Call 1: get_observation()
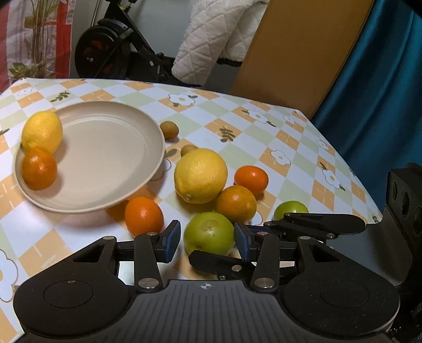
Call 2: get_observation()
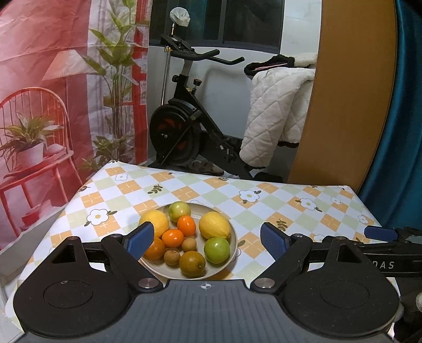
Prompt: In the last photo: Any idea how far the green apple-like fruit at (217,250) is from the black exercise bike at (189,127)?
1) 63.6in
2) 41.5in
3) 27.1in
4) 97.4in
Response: 2

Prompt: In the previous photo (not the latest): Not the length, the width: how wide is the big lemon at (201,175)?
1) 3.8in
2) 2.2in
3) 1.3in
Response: 2

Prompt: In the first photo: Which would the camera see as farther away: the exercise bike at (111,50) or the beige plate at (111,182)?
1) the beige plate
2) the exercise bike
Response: 2

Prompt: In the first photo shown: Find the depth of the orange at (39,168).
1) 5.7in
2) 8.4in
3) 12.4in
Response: 1

